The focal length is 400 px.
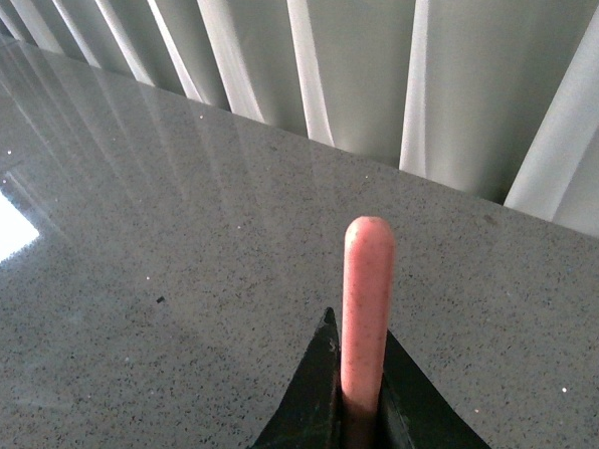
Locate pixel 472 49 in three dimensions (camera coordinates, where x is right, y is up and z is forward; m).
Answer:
(0.146, 0.147, 0.335)

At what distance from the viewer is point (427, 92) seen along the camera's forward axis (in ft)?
1.246

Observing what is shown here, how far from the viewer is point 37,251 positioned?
472 mm

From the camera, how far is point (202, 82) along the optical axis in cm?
61.9

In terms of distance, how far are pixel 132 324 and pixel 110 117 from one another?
460 mm

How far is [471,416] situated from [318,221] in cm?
23.1

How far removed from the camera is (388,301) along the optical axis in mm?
69

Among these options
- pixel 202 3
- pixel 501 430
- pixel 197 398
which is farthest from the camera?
pixel 202 3

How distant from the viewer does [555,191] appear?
0.363 metres

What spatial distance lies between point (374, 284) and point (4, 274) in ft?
1.710

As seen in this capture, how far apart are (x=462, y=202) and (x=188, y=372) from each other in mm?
313

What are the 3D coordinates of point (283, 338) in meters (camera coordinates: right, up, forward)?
(-0.013, -0.097, 0.339)

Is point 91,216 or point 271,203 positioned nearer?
point 271,203

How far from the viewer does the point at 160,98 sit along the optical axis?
2.324 ft

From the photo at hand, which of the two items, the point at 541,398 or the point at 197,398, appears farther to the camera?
the point at 197,398

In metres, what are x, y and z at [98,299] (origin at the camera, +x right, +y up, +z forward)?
(-0.202, -0.076, 0.403)

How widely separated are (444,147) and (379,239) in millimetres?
384

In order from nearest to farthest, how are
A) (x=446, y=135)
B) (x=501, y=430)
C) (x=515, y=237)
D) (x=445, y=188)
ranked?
(x=501, y=430)
(x=515, y=237)
(x=446, y=135)
(x=445, y=188)

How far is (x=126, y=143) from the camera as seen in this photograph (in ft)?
2.029

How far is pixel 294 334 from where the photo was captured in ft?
1.111

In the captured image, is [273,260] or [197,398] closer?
[197,398]

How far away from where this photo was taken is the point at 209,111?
0.641m

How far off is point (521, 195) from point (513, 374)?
7.23 inches
